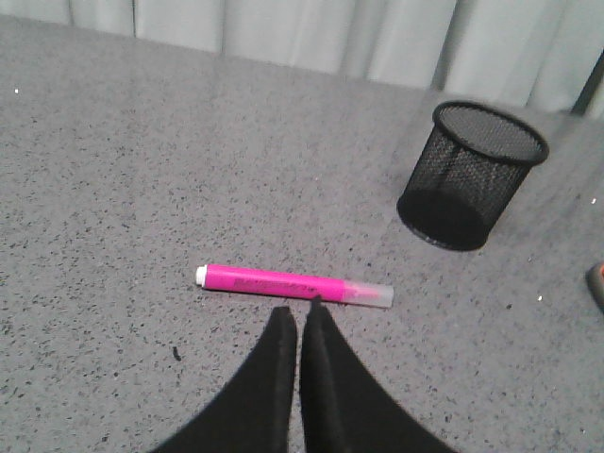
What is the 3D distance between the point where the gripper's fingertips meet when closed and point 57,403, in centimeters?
17.9

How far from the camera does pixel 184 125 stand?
44.8cm

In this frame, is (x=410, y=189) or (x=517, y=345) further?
(x=410, y=189)

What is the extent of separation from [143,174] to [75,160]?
2.11 inches

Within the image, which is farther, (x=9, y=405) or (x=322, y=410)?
(x=9, y=405)

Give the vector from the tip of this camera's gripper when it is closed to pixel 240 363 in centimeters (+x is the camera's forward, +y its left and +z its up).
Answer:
(15.2, 3.6, -5.7)

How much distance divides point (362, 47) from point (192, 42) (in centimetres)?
22.5

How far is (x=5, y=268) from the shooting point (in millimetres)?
284

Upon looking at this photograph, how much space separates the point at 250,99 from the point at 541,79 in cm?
46.6

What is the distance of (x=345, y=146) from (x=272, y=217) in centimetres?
15.0

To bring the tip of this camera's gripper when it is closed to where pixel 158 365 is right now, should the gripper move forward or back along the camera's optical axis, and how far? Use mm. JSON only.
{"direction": "forward", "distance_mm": 141}

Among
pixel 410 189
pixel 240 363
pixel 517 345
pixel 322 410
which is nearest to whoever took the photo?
pixel 322 410

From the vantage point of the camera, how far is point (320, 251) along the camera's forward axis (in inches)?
13.94

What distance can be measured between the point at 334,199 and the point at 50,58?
1.096ft

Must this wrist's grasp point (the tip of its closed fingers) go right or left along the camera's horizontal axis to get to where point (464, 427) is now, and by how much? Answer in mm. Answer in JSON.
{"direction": "right", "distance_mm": 93}

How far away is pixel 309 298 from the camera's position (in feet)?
1.026

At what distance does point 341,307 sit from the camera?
31.7cm

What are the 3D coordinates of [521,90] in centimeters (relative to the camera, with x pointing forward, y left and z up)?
(67.1, -31.3, 16.8)

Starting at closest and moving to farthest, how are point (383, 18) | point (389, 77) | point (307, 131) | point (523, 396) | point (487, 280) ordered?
point (523, 396), point (487, 280), point (307, 131), point (383, 18), point (389, 77)

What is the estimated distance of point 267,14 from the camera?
596 millimetres

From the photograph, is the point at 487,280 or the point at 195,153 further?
the point at 195,153

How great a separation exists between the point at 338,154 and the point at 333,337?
38.5 centimetres

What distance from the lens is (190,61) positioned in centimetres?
55.7

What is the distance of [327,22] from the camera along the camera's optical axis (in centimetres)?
58.4

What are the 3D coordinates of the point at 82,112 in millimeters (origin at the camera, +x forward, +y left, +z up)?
(427, 200, 86)

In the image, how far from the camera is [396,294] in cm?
33.7

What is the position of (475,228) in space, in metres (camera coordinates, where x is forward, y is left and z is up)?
(0.380, -0.140, -0.017)
